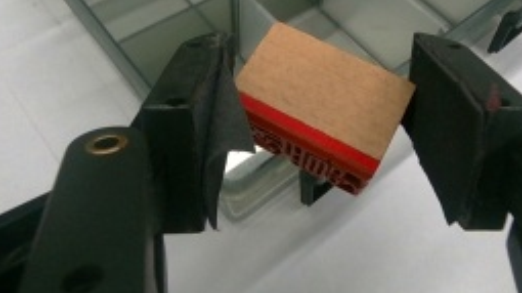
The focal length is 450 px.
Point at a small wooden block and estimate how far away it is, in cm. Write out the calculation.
Position in the image: (324, 101)
Edge pixels: (242, 71), (389, 141)
Apparent span = √((389 - 242)² + (141 - 71)²) = 163 px
Actual span ≈ 3.6 cm
Distance from the camera = focal length × actual span / apparent span = 450 × 3.6 / 163 = 9.9 cm
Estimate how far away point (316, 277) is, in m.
0.153
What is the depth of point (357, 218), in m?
0.166
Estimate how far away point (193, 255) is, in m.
0.152
